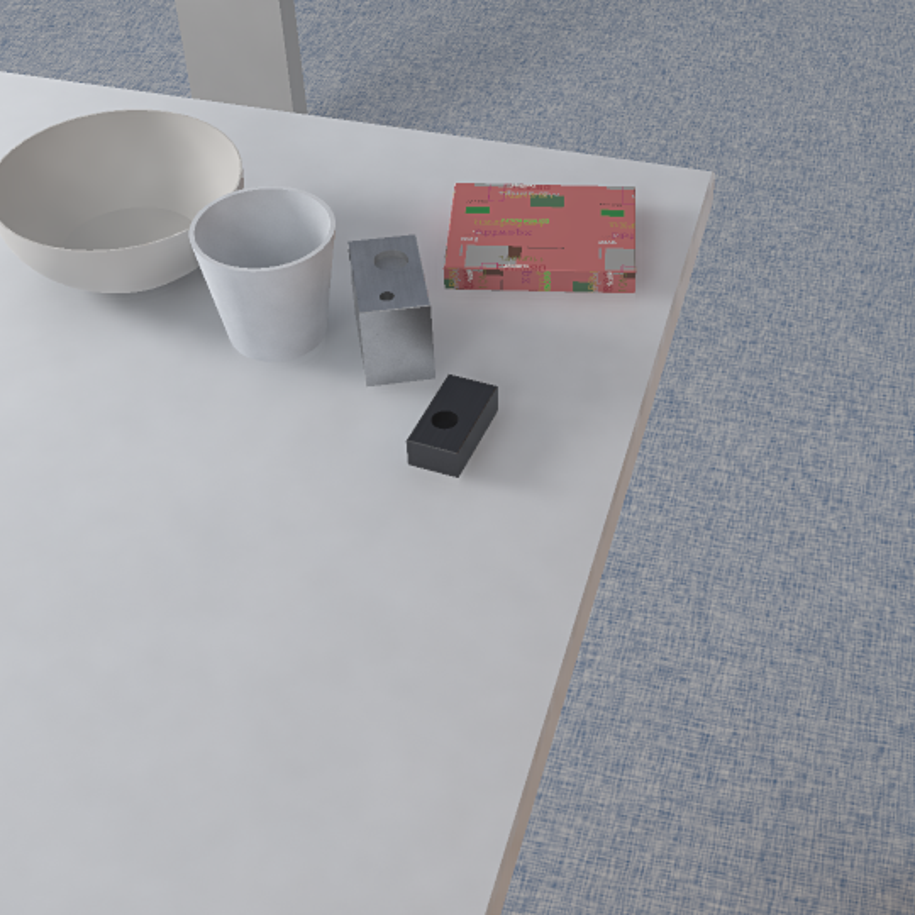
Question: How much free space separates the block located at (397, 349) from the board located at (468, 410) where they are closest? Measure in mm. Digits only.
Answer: 20

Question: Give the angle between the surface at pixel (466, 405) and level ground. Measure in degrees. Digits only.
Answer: 0

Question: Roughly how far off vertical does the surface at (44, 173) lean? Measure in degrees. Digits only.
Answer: 23

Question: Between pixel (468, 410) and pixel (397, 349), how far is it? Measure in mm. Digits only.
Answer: 64

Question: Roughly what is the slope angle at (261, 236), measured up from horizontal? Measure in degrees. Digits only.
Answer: 80

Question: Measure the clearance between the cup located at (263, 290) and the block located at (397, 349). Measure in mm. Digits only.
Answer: 10

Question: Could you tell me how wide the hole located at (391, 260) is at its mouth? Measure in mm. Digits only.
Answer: 21

